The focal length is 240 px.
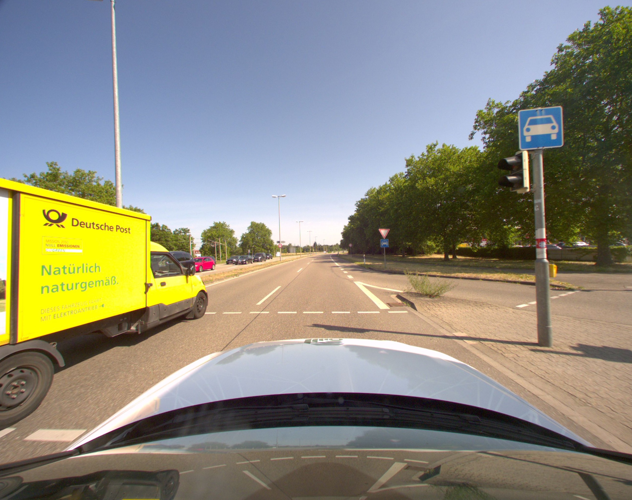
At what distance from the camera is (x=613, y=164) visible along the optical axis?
501 inches

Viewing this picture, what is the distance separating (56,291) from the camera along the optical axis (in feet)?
8.32

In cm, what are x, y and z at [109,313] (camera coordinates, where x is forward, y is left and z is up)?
(313, 280, -84)

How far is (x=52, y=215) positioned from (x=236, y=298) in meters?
5.92

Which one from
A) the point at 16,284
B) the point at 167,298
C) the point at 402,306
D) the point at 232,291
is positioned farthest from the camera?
the point at 232,291

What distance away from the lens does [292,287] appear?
1021 cm

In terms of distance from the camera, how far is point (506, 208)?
20652 millimetres

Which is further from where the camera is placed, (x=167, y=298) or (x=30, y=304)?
(x=167, y=298)

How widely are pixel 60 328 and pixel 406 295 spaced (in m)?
7.33

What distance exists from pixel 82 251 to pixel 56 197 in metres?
0.65

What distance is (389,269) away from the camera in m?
16.6

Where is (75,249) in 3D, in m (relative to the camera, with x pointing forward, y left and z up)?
(2.75, 2.85, -0.01)

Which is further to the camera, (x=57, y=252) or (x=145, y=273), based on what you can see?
(x=145, y=273)

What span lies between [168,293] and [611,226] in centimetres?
2081

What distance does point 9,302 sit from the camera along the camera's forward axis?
85.0 inches

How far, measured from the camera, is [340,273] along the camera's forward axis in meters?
16.0

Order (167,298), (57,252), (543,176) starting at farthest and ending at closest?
(543,176) → (167,298) → (57,252)

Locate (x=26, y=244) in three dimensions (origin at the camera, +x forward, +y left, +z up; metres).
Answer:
(2.29, 2.85, 0.04)

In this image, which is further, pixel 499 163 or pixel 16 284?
pixel 499 163

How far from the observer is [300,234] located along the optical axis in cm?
6760

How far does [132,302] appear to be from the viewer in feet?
11.9

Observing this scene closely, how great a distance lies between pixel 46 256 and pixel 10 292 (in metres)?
0.43

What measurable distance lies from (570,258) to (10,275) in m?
36.2
